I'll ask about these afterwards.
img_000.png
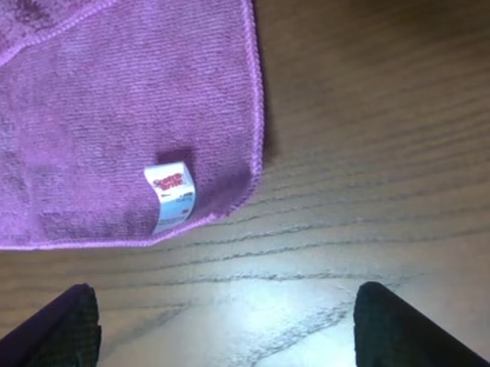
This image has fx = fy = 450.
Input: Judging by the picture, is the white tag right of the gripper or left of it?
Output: left
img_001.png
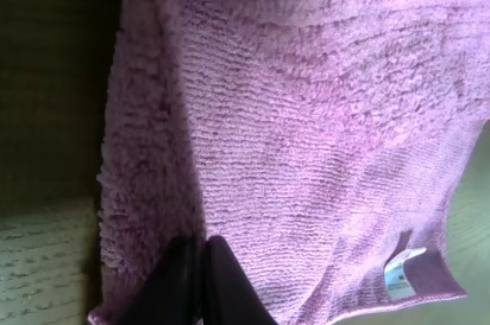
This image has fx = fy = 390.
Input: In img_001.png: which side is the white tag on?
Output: right
